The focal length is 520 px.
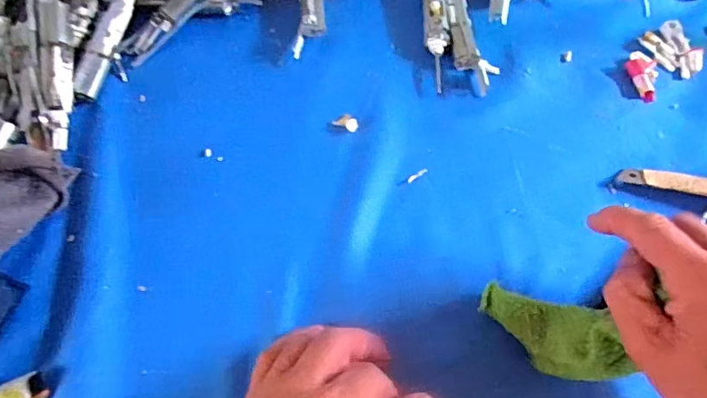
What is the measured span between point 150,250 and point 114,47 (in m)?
0.170

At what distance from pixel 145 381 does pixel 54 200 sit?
0.142 meters

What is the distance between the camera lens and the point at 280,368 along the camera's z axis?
0.283 m

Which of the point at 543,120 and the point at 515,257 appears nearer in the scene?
the point at 515,257

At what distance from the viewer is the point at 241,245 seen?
1.159 ft

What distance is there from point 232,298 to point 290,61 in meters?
0.197

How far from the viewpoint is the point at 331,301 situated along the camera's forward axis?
33.3 centimetres

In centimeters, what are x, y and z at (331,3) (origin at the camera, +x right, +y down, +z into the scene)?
(-1.9, -17.2, 45.3)

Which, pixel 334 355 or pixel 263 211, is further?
pixel 263 211

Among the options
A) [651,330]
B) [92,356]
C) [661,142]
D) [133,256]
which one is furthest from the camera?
[661,142]

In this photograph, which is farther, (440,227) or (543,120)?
(543,120)

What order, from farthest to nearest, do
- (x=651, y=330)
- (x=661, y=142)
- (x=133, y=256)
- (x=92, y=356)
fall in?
1. (x=661, y=142)
2. (x=133, y=256)
3. (x=92, y=356)
4. (x=651, y=330)

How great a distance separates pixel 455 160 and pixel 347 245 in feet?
0.338

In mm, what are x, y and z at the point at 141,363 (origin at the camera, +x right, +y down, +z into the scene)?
(-126, 98, 312)

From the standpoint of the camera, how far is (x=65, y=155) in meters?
0.368

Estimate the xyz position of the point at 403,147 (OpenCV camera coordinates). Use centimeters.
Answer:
(3.7, -3.8, 38.3)

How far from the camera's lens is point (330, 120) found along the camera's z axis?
394 mm

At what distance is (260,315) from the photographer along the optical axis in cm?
33.3

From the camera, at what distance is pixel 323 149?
383mm

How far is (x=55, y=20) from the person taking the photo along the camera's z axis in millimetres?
379

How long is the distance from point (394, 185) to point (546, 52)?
0.183 metres

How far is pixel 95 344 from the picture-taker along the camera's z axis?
1.032ft

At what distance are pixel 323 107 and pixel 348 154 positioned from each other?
0.047 m
